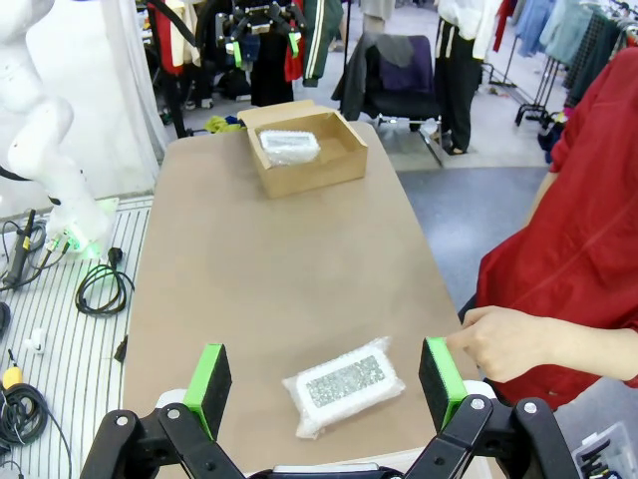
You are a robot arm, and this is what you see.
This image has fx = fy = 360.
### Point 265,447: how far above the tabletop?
0.0 cm.

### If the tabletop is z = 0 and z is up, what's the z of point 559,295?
11.2 cm.

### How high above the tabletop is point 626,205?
30.9 cm.

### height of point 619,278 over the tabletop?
21.8 cm.

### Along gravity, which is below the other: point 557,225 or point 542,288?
Point 542,288.

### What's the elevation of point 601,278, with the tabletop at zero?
19.8 cm.

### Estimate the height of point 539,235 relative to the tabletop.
14.1 cm.

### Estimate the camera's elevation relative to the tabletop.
55.4 cm.

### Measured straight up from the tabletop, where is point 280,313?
0.0 cm.

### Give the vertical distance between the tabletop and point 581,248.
20.3 cm.

